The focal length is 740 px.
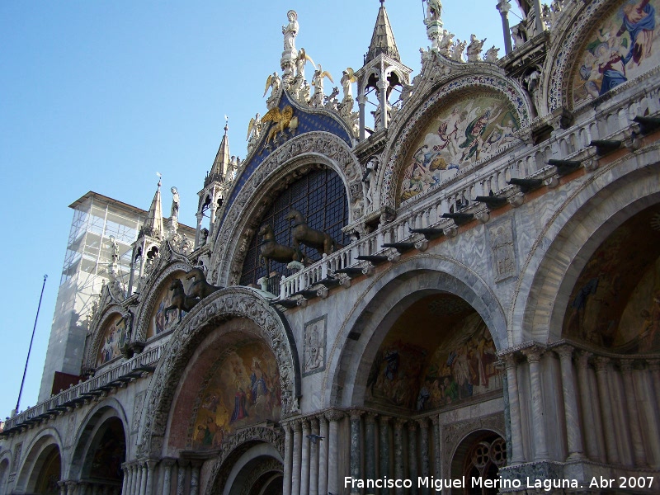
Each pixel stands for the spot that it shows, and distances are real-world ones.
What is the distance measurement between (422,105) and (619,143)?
24.4ft

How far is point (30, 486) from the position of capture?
2544 centimetres

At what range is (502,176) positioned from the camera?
1186 cm

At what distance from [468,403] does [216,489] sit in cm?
769

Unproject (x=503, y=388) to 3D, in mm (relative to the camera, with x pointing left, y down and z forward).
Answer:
(-2491, 2018, 10547)

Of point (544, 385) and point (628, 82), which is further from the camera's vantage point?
point (628, 82)

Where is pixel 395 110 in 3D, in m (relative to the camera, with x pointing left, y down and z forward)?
(-1.58, -3.31, 17.70)

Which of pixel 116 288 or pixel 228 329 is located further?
pixel 116 288

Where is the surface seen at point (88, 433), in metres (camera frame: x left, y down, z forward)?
(7.34, 5.66, 22.36)

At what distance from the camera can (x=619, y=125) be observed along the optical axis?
33.9 ft

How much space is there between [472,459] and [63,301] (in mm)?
25908

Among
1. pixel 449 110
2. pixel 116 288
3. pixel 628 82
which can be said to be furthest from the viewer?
pixel 116 288

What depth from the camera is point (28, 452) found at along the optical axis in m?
25.8

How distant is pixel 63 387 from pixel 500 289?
22154 mm

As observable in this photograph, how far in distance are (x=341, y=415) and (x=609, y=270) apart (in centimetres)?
547

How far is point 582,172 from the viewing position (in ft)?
34.0

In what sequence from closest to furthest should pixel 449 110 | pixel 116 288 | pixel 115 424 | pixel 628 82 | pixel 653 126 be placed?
pixel 653 126, pixel 628 82, pixel 449 110, pixel 115 424, pixel 116 288

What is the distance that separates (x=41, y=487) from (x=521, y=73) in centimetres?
2130

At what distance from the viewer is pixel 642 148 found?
9664 millimetres

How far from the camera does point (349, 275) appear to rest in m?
14.0

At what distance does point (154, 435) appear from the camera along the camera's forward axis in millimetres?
18641

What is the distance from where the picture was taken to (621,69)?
42.6ft

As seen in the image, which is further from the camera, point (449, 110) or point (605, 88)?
point (449, 110)
